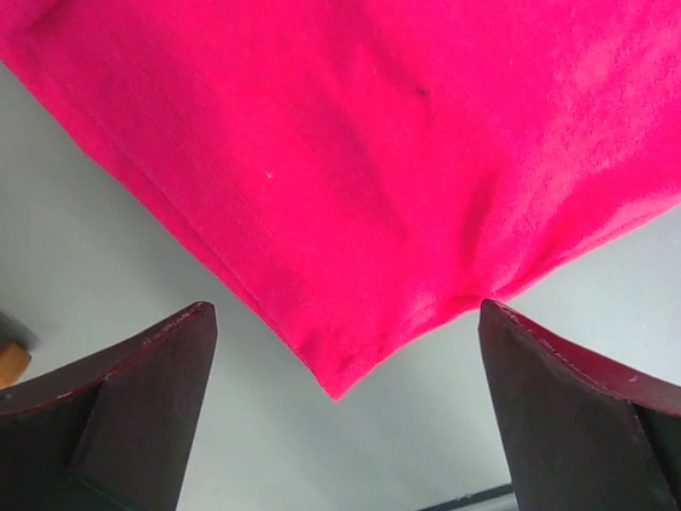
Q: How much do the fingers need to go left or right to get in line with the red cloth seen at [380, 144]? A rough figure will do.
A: Right: 0.01 m
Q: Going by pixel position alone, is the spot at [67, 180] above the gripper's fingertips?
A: Yes
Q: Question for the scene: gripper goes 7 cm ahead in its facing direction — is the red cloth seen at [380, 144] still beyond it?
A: No
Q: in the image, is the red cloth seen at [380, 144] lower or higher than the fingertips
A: Higher
